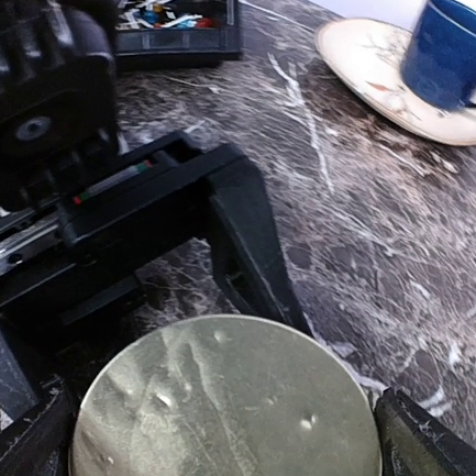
Are my finger tips less than 70cm off from the blue mug at [454, 50]? (yes/no)
yes
Find the gripper displacement, left-right and up-down in the camera view, that aligns it with the pale plate at [361, 47].
14cm right, 10cm up
Quick one: depth of the pale plate at [361, 47]?
roughly 35cm
